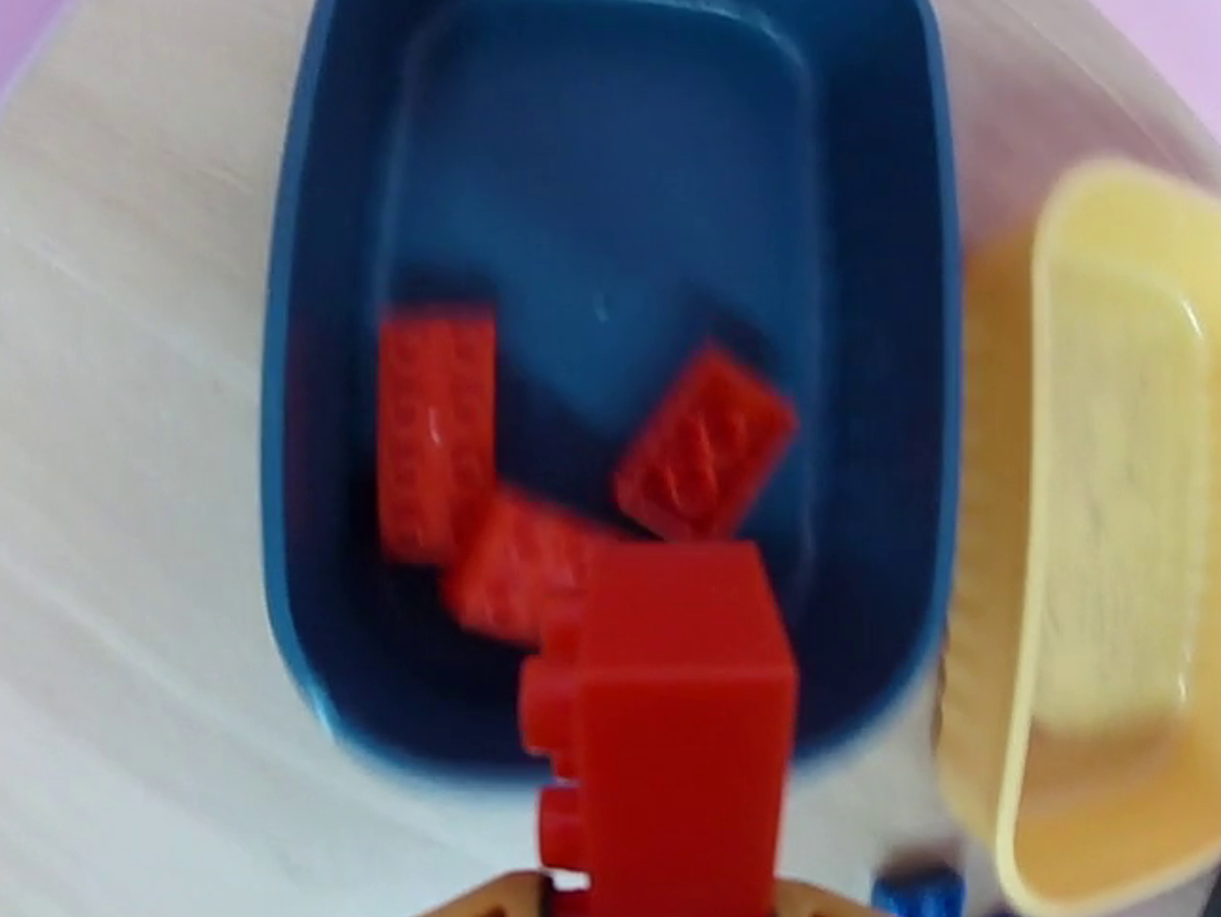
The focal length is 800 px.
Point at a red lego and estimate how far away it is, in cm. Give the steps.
Pixel: (704, 455)
Opposite edges: (653, 418), (759, 489)
Span in pixels = √((759 − 653)² + (489 − 418)²) = 128 px
Actual span ≈ 3.5 cm
Depth = focal length × actual span ÷ span in pixels = 800 × 3.5 ÷ 128 = 21.9 cm
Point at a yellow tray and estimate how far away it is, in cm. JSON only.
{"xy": [1132, 600], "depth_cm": 27.8}
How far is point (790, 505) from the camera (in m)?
0.245
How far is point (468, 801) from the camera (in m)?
0.237
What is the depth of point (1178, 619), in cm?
28.4
